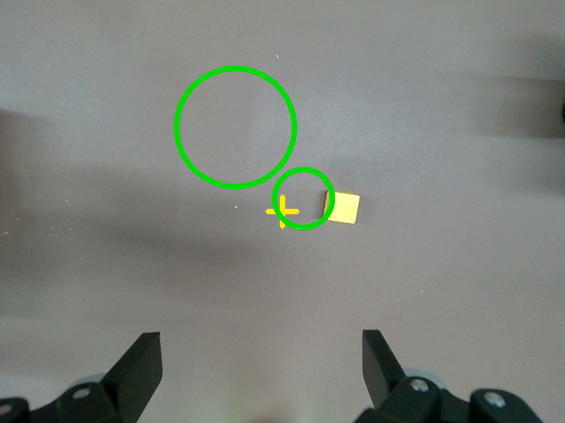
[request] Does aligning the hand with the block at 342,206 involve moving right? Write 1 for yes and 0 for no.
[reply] 1
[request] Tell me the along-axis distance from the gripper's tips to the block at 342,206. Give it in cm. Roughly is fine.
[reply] Counting only the direction the gripper points, the block at 342,206 is ahead of the jaw tips by 42 centimeters.
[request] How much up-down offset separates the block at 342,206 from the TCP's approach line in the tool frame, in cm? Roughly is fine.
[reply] In the gripper's frame, the block at 342,206's up/down displacement from the approach line is 2 centimeters up.
